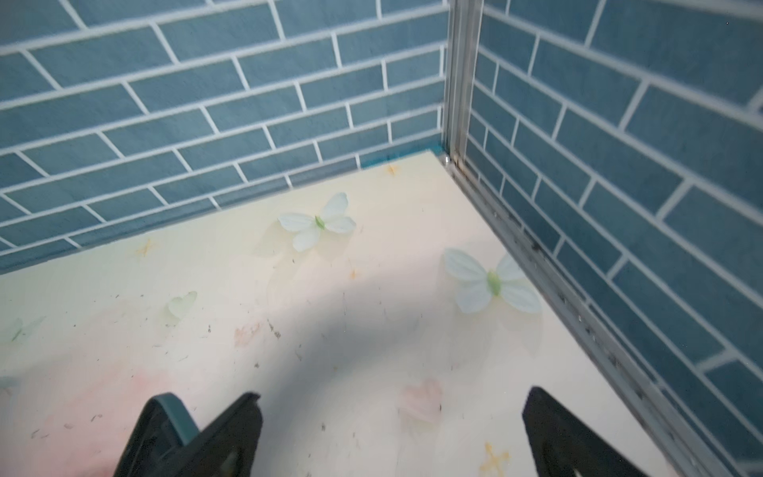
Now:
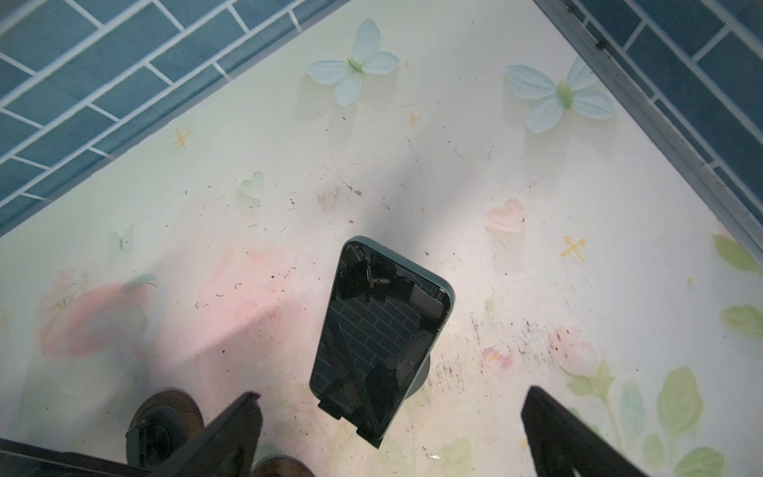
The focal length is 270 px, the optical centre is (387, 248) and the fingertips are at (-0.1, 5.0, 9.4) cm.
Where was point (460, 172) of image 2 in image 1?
[384, 335]
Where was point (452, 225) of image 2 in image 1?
[361, 395]
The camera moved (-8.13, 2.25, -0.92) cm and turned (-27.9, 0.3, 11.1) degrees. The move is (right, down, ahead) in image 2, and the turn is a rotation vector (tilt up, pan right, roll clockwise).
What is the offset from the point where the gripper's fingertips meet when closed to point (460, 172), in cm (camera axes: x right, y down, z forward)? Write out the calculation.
Same point in image 1: (384, 335)
Lens distortion: small
Corrected for the turn = (384, 335) rotated by (27.9, -0.3, -11.1) degrees = (386, 200)
Parallax in x = 386 − 460 = -74 px
Pixels from centre = 386 − 387 = -1 px
Depth = (focal length × move right − pixels from centre × move ahead) / parallax = (270 × (-8.13) − (-1) × (-0.92)) / (-74) = (-2195.1 − 0.92) / (-74) = -2196.02 / (-74) = 29.7 cm
Right of the camera ≈ 8.1 cm
Down from the camera ≈ -7.9 cm
Offset = (right, down, depth) − fingertips = (8.1, -7.9, 29.7) − (-0.1, 5.0, 9.4) = (8.2, -12.9, 20.3) cm
Would closing now pinch that exact spot? no
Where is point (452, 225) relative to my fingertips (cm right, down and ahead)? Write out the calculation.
Same point in image 1: (361, 395)
Lens distortion: small
Corrected for the turn = (361, 395) rotated by (27.9, -0.3, -11.1) degrees = (376, 254)
Parallax in x = 376 − 452 = -76 px
Pixels from centre = 376 − 387 = -11 px
Depth = (focal length × move right − pixels from centre × move ahead) / parallax = (270 × (-8.13) − (-11) × (-0.92)) / (-76) = (-2195.1 − 10.12) / (-76) = -2205.22 / (-76) = 29.0 cm
Right of the camera ≈ 7.1 cm
Down from the camera ≈ -2.3 cm
Offset = (right, down, depth) − fingertips = (7.1, -2.3, 29.0) − (-0.1, 5.0, 9.4) = (7.2, -7.3, 19.6) cm
Would closing now pinch that exact spot? no
